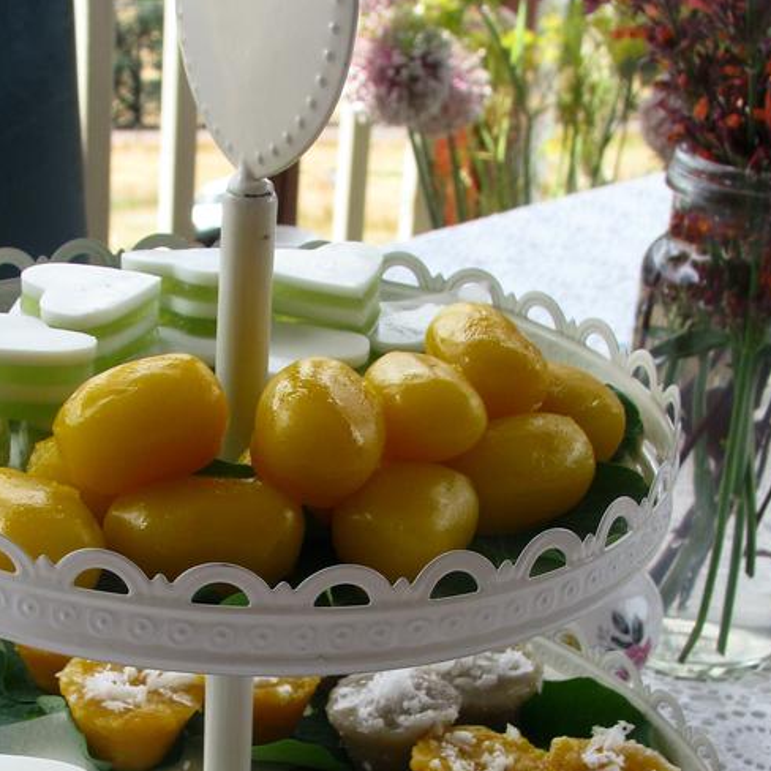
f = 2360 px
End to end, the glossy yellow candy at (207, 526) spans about 4.7 centimeters.
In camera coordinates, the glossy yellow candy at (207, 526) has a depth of 56.0 centimeters.
